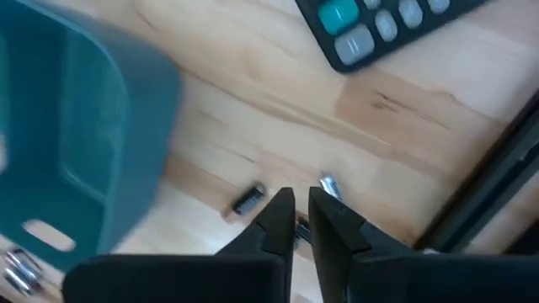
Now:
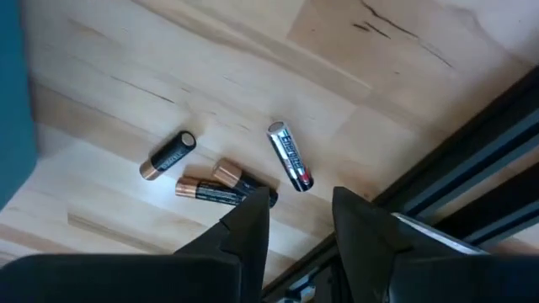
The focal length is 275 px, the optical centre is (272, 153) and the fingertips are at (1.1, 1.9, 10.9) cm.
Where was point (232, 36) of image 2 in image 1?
[296, 116]
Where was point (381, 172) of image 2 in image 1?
[413, 215]
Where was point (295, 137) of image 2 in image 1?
[340, 185]
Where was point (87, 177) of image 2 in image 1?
[179, 223]
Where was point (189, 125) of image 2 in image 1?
[261, 178]
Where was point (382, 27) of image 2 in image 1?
[392, 106]
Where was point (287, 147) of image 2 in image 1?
[333, 191]
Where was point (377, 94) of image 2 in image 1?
[398, 151]
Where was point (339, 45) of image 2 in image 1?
[365, 118]
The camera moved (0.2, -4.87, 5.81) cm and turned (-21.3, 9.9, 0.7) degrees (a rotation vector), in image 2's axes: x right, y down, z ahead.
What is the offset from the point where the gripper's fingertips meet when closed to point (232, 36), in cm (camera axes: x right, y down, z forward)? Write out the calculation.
Match in image 1: (296, 116)
Lens distortion: small
Without the rotation = (296, 116) rotated by (21.3, -9.9, -0.7) degrees = (247, 1)
Parallax in y = 1 − 36 = -35 px
Pixels from centre = 1 − 153 = -152 px
Depth = (focal length × move down − pixels from centre × move ahead) / parallax = (275 × (-4.87) − (-152) × 5.81) / (-35) = (-1339.25 − (-883.12)) / (-35) = -456.13 / (-35) = 13.0 cm
Right of the camera = (x − centre x) × depth / focal length = (232 − 272) × 13.0 / 275 = -1.9 cm
Down from the camera = (y − centre y) × depth / focal length = (36 − 153) × 13.0 / 275 = -5.5 cm
Offset = (right, down, depth) − fingertips = (-1.9, -5.5, 13.0) − (1.1, 1.9, 10.9) = (-3.0, -7.4, 2.1) cm
Is that point where the fingertips would close? no
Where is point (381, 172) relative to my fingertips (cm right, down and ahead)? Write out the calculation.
Match in image 1: (413, 215)
Lens distortion: small
Without the rotation = (413, 215) rotated by (21.3, -9.9, -0.7) degrees = (356, 109)
Parallax in y = 109 − 172 = -63 px
Pixels from centre = 109 − 153 = -44 px
Depth = (focal length × move down − pixels from centre × move ahead) / parallax = (275 × (-4.87) − (-44) × 5.81) / (-63) = (-1339.25 − (-255.64)) / (-63) = -1083.61 / (-63) = 17.2 cm
Right of the camera = (x − centre x) × depth / focal length = (381 − 272) × 17.2 / 275 = 6.8 cm
Down from the camera = (y − centre y) × depth / focal length = (172 − 153) × 17.2 / 275 = 1.2 cm
Offset = (right, down, depth) − fingertips = (6.8, 1.2, 17.2) − (1.1, 1.9, 10.9) = (5.7, -0.7, 6.3) cm
Is that point where the fingertips would close? no
